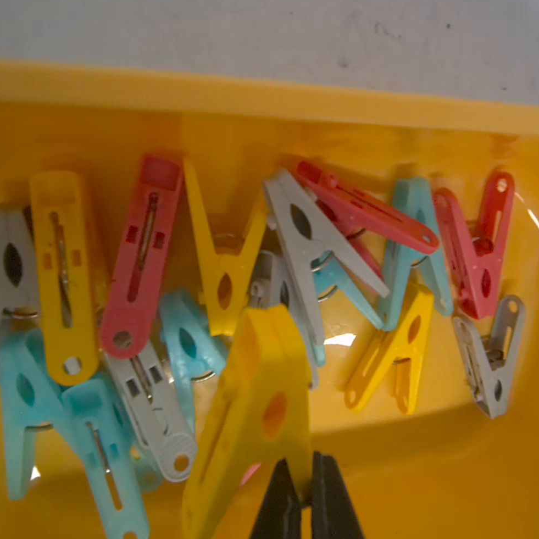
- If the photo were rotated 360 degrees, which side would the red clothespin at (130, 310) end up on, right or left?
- left
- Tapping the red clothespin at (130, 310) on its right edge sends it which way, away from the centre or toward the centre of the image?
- away from the centre
